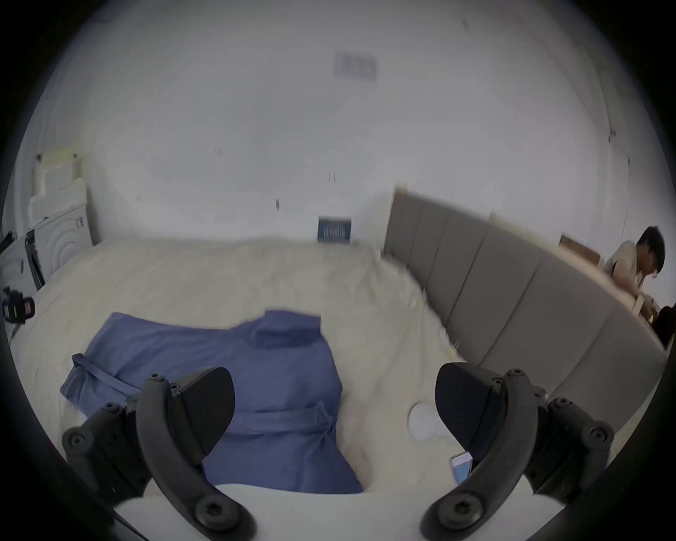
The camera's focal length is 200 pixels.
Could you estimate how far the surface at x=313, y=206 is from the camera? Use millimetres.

Its depth is about 1007 mm.

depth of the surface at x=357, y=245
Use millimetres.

Around 1038 mm.

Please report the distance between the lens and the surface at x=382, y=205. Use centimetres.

104.8 cm.

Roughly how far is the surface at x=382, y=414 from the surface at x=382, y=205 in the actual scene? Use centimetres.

About 99.3 cm.

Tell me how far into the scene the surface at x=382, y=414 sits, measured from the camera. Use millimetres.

About 279 mm.

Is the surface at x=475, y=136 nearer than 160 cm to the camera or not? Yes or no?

yes

